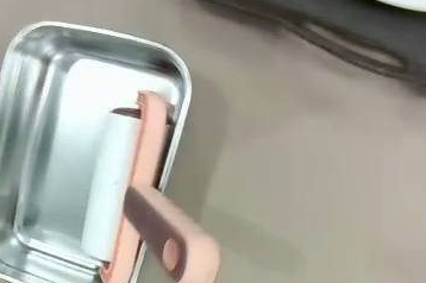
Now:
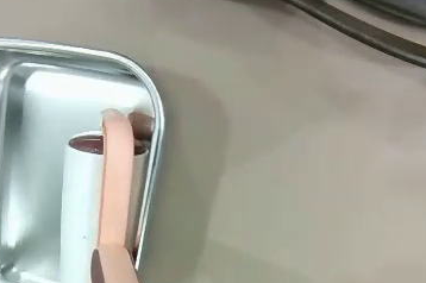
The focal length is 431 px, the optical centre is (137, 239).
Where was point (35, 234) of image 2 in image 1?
[58, 197]
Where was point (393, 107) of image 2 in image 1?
[353, 107]
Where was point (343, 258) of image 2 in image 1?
[313, 224]
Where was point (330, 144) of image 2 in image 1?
[304, 132]
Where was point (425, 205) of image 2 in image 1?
[378, 183]
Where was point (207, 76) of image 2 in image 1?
[216, 76]
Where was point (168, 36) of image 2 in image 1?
[189, 44]
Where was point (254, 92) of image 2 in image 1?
[249, 90]
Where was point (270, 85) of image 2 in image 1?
[262, 86]
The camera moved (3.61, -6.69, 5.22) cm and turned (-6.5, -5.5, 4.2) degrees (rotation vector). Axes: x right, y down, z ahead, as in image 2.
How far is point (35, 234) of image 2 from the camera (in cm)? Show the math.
Match in image 1: (58, 197)
Lens distortion: small
Corrected for the turn = (58, 197) rotated by (6.5, 5.5, -4.2) degrees = (95, 152)
Shift in y = 152 - 234 = -82 px
Pixels from centre = 152 - 239 = -87 px
Depth = (focal length * move down - pixels from centre * move ahead) / shift = (431 * (-6.69) - (-87) * 5.22) / (-82) = (-2883.39 - (-454.14)) / (-82) = -2429.25 / (-82) = 29.6 cm
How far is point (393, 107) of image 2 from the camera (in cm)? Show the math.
Match in image 1: (353, 107)
Lens distortion: too large to triangulate
Depth by eye: about 19.7 cm
